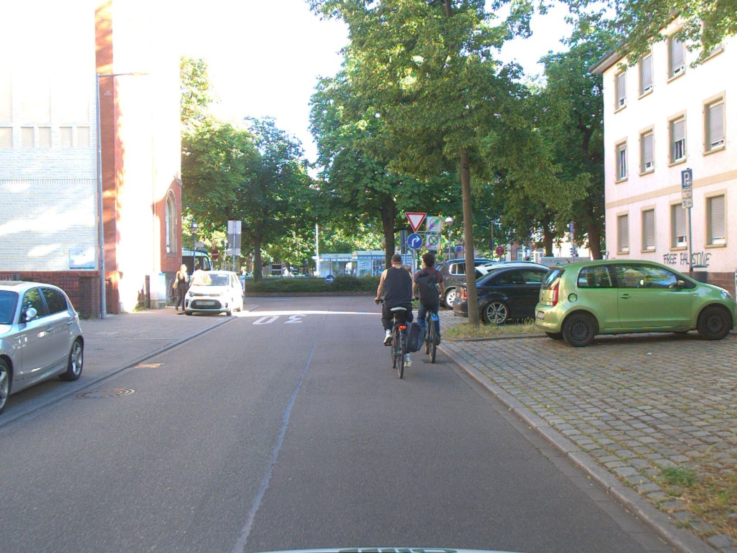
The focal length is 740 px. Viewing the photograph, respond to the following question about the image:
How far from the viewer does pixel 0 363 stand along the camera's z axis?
810cm

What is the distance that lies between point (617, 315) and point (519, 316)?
18.0ft

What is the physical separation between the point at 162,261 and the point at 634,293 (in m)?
21.6

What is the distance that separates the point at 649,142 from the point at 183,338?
70.4ft

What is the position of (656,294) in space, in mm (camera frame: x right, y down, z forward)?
(5122, 297, 13300)

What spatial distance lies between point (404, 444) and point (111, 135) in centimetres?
2116

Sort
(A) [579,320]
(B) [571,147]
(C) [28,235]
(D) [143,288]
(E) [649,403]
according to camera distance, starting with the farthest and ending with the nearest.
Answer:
(B) [571,147] > (D) [143,288] > (C) [28,235] > (A) [579,320] > (E) [649,403]

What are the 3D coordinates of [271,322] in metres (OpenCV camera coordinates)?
(-2.88, 1.30, 21.99)

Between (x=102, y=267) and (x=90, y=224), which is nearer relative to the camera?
(x=102, y=267)

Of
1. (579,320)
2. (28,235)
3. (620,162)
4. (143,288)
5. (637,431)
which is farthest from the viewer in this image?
(620,162)

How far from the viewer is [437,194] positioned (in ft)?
150

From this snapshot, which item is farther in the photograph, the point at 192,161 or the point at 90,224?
the point at 192,161

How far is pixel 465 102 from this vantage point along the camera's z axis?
15.9 meters

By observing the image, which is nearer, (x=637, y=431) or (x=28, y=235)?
(x=637, y=431)

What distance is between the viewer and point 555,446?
673 cm

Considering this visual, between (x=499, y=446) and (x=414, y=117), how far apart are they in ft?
30.2

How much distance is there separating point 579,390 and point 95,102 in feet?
68.5

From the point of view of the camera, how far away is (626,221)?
33144 millimetres

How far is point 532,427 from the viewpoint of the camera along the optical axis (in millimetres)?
7483

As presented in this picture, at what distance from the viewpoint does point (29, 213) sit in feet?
81.4

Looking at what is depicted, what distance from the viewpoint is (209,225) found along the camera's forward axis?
4774 centimetres

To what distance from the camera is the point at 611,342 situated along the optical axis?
1357 cm

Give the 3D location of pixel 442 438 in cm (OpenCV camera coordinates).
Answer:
(70, 145, 699)
